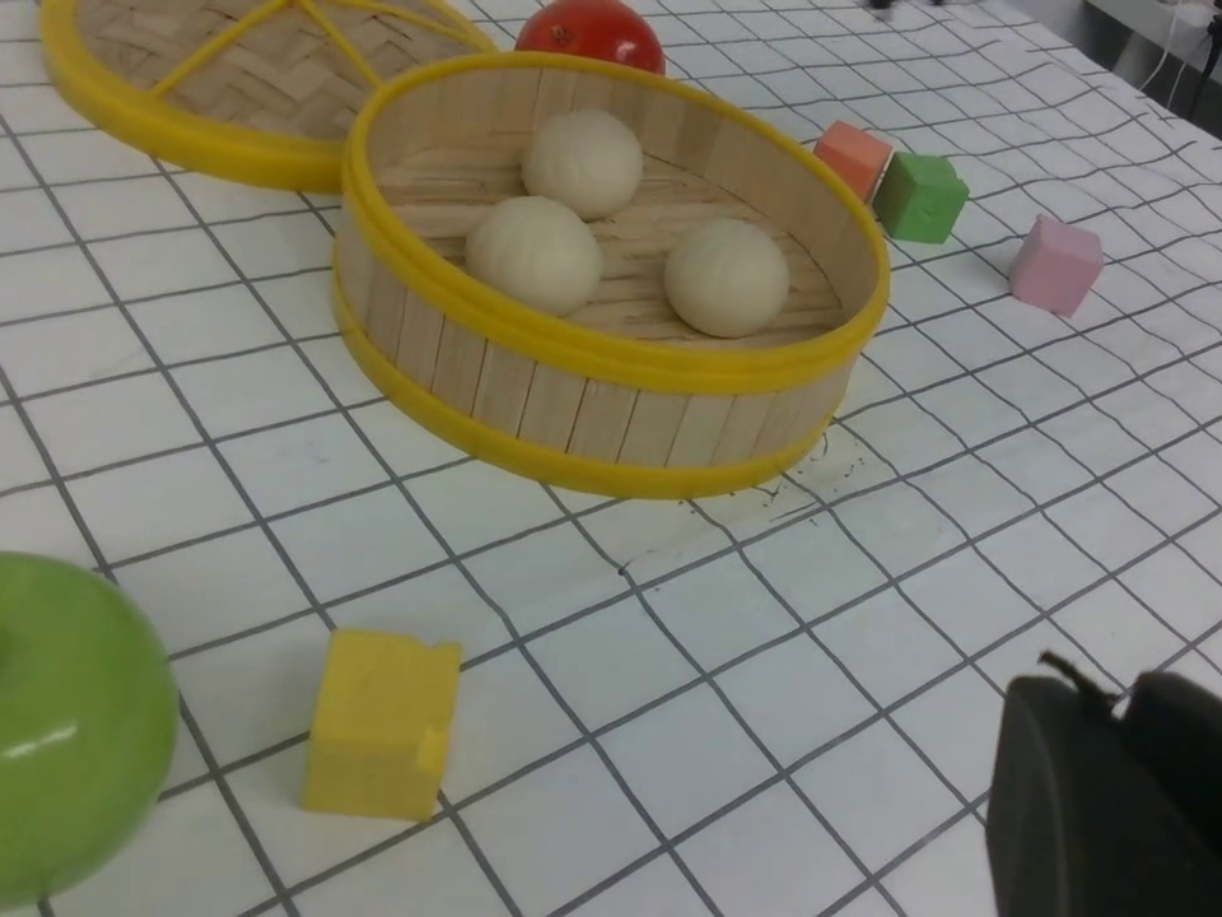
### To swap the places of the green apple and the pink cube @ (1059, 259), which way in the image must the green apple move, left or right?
right

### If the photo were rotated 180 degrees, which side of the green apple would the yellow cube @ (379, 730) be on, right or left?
left

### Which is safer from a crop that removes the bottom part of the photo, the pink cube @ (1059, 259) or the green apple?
the pink cube

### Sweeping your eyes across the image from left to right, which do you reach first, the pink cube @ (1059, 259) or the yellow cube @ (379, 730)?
the yellow cube

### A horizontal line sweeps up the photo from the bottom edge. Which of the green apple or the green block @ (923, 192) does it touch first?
the green apple

